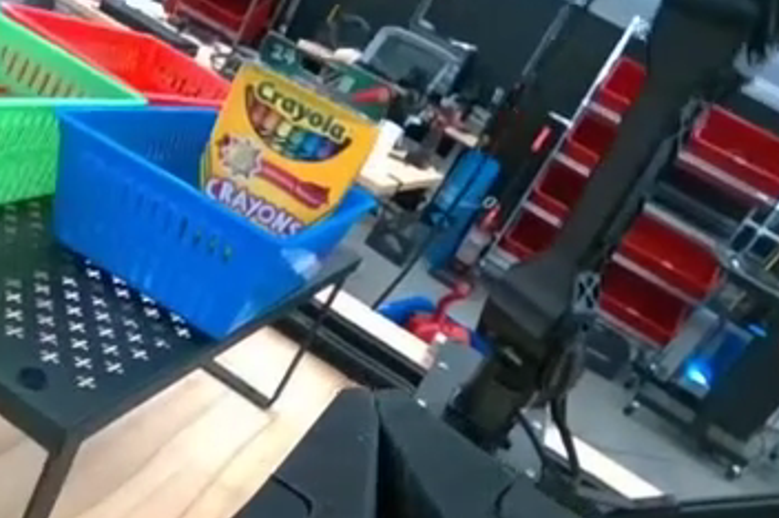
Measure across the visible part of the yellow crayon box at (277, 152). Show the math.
Actual span ≈ 7.2 cm
Edges: (218, 123), (346, 187)
Span in the image = √((346 - 218)² + (187 - 123)²) = 143 px
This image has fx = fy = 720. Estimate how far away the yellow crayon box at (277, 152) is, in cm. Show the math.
Depth = focal length × actual span / span in the image = 720 × 7.2 / 143 = 36.3 cm
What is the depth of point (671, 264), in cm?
385.1
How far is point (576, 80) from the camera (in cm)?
375.7
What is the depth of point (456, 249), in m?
4.001
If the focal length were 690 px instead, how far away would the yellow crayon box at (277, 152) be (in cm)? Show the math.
Depth = focal length × actual span / span in the image = 690 × 7.2 / 143 = 34.7 cm
